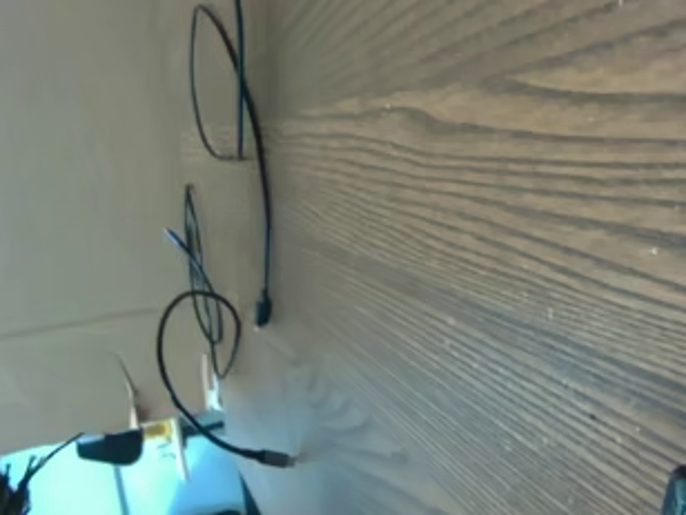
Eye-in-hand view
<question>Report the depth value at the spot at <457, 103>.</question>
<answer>23.4cm</answer>
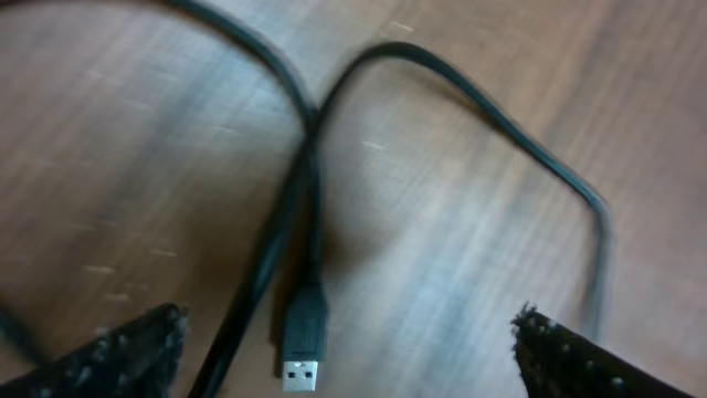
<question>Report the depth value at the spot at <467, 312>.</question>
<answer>14.6cm</answer>
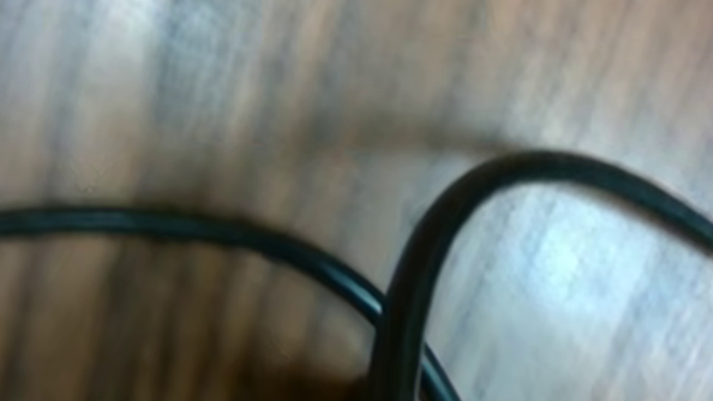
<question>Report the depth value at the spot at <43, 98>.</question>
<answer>8.2cm</answer>
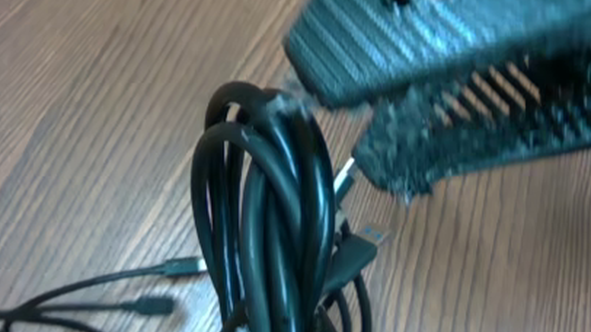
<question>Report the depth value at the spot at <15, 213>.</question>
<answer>33.6cm</answer>
